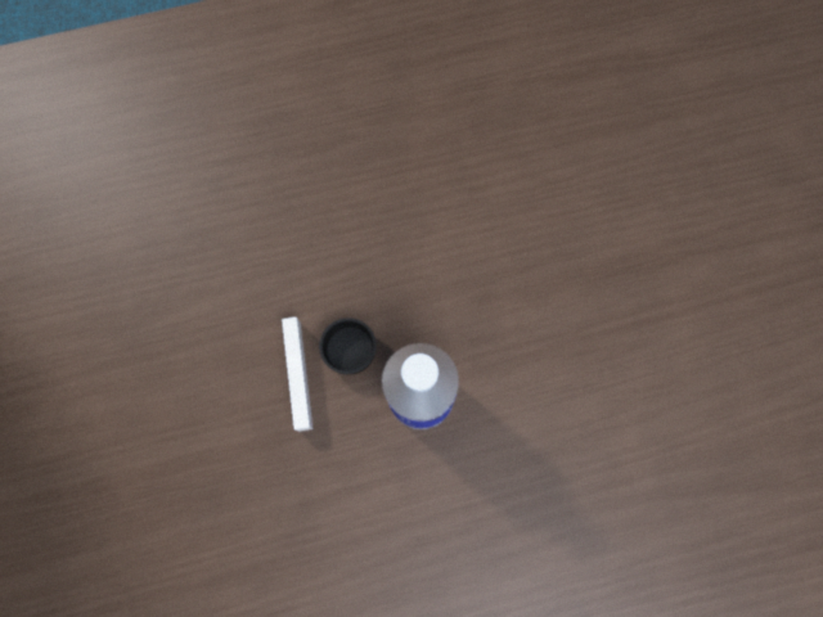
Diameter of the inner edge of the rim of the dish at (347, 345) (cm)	5.3
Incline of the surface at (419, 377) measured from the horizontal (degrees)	0
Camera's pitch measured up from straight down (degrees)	15
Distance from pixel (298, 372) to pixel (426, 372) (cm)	18.6
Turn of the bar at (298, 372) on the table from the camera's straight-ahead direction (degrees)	5
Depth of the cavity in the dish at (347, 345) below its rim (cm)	2.0
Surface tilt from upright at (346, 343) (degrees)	90
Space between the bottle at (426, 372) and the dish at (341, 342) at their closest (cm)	2.7
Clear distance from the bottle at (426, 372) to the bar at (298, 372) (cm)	8.2
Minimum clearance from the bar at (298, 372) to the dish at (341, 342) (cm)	2.0
